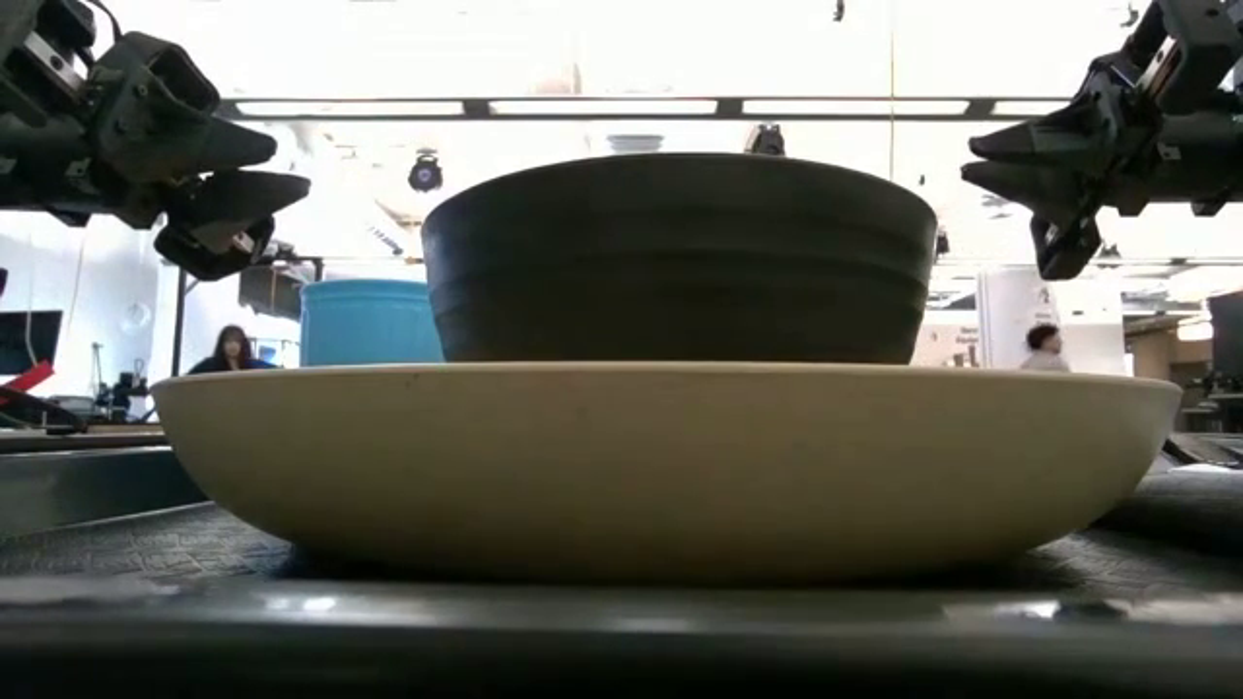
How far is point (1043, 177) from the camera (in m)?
0.414
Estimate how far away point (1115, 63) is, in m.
0.407
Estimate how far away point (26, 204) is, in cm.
36.7
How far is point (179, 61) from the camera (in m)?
0.382
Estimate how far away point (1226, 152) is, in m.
0.361
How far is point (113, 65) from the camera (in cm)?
36.4
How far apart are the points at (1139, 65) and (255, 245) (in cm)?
59.2
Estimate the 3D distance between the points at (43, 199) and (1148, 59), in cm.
65.9
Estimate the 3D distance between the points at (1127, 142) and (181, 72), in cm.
56.0
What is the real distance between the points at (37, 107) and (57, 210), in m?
0.085
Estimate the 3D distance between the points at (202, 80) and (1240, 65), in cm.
64.7
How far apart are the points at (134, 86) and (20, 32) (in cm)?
5.0
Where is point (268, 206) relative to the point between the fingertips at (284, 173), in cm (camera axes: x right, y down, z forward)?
-1.6, 1.5, 1.3
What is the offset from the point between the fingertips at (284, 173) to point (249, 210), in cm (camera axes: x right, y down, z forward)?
-2.7, 1.8, 1.2
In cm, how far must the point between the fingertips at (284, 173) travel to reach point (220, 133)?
3.5
